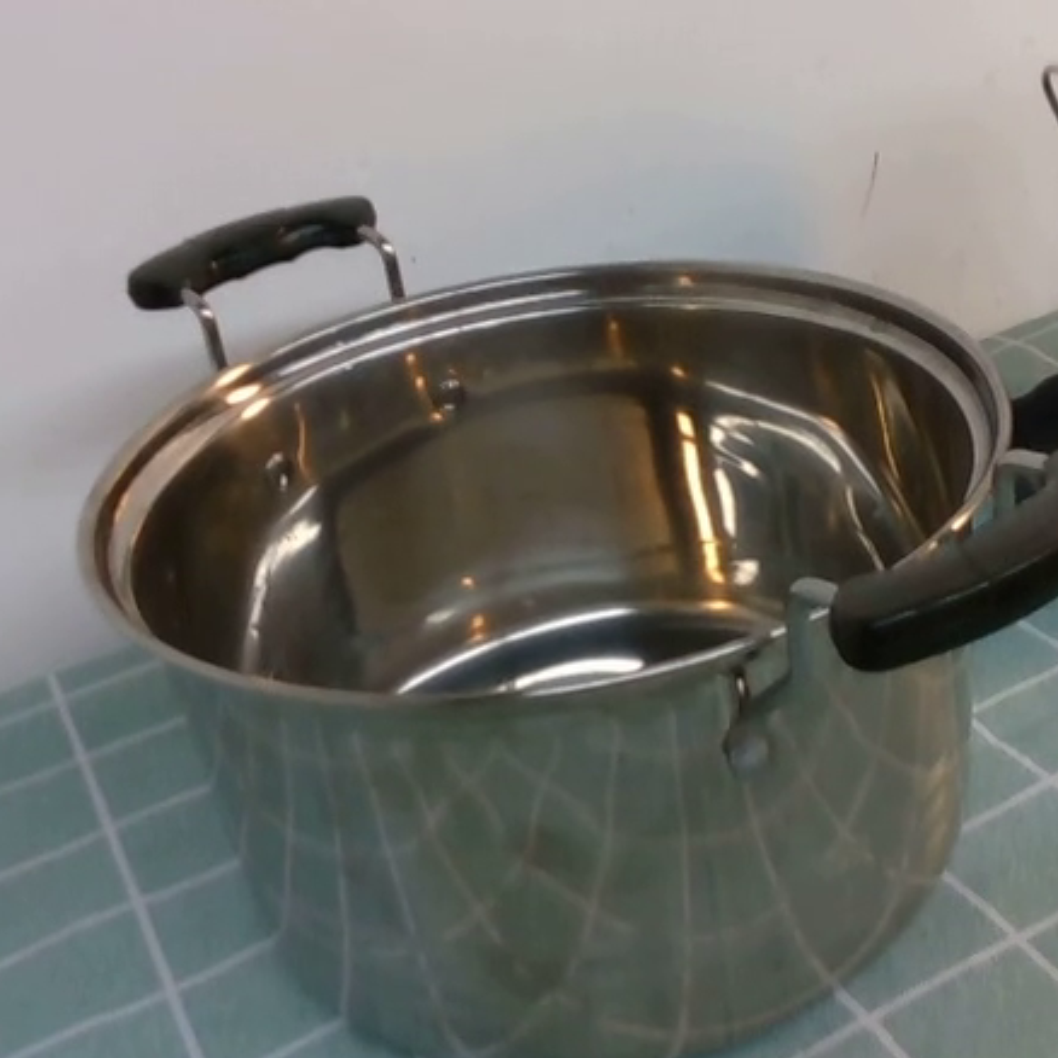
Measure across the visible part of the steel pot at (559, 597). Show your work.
True span ≈ 21.5 cm
Opposite edges: (88, 578), (967, 724)
Span in the image = √((967 - 88)² + (724 - 578)²) = 891 px
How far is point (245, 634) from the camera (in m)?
0.422
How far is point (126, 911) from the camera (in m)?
0.429
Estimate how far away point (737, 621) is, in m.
0.505
